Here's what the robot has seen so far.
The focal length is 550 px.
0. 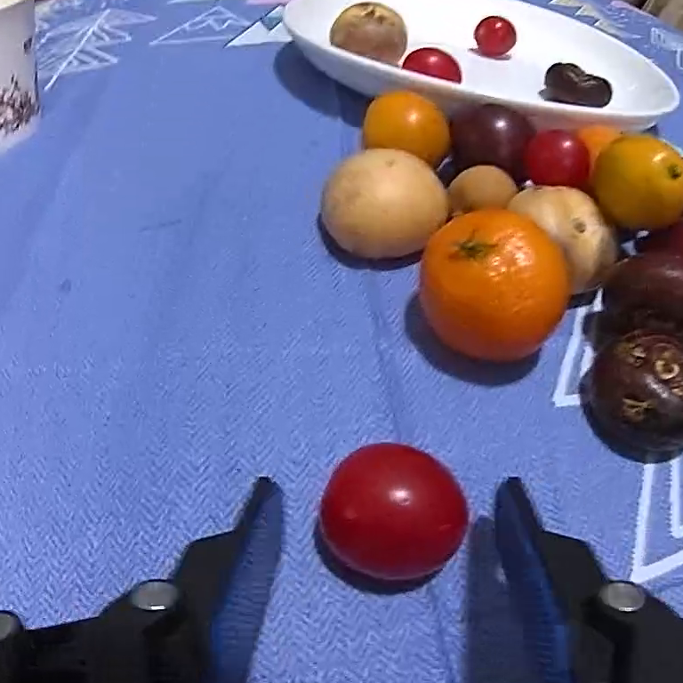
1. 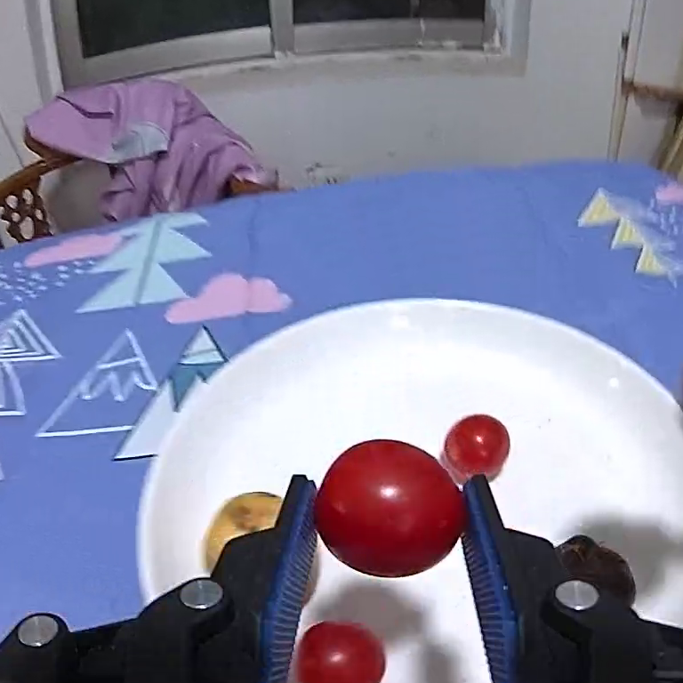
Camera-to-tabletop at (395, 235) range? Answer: It's about 17.1 in away.
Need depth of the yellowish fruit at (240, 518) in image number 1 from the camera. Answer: Roughly 7.6 in.
